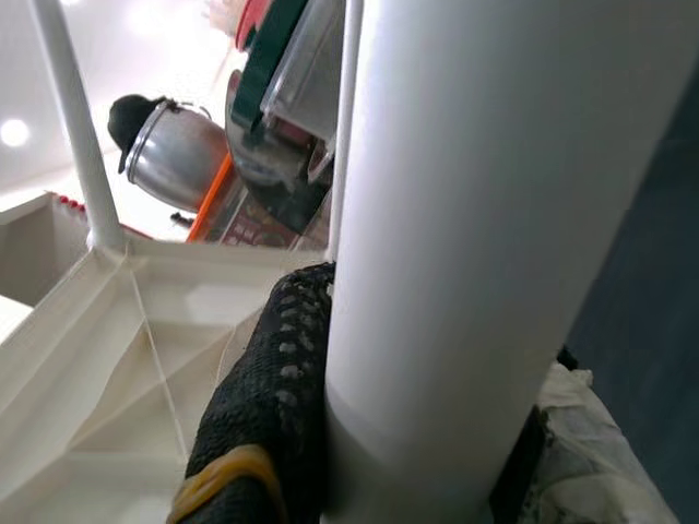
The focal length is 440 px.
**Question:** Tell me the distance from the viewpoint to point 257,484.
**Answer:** 5.7 centimetres.

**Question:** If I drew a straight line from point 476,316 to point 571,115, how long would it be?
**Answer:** 2.7 centimetres.

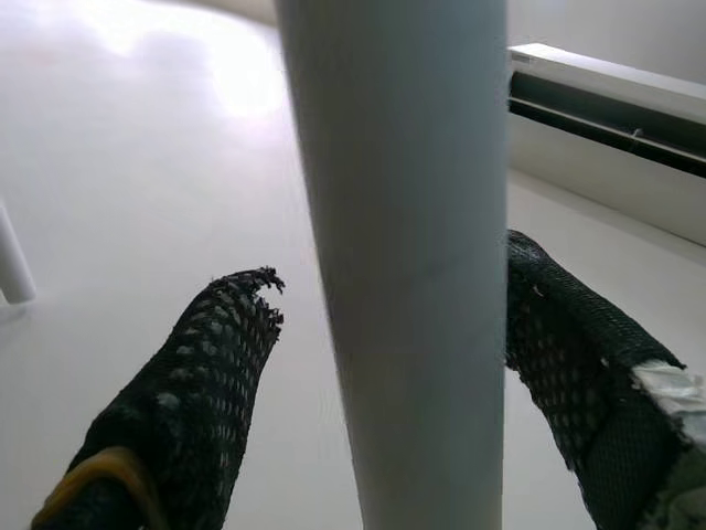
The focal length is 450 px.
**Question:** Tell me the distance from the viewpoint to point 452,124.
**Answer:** 6.3 centimetres.

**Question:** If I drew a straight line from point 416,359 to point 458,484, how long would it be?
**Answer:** 2.9 centimetres.

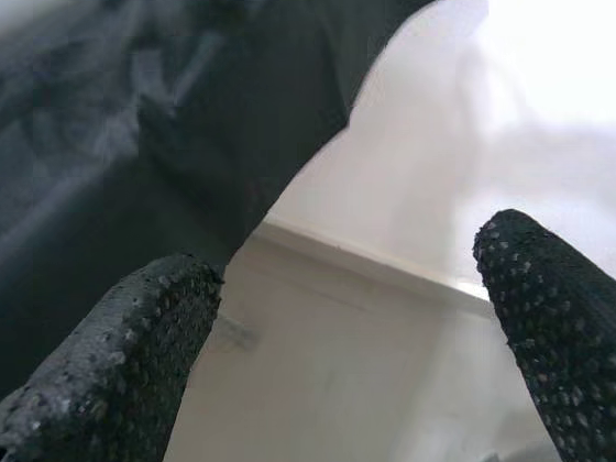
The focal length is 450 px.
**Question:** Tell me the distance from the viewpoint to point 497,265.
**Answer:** 9.0 centimetres.

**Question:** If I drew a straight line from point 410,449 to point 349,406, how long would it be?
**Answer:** 13.1 centimetres.

